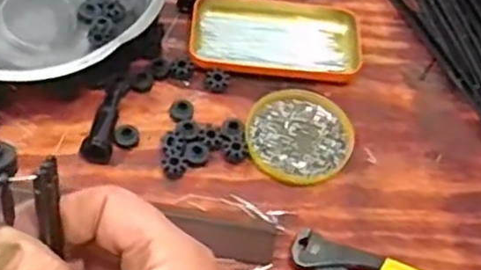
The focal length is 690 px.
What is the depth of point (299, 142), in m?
0.56
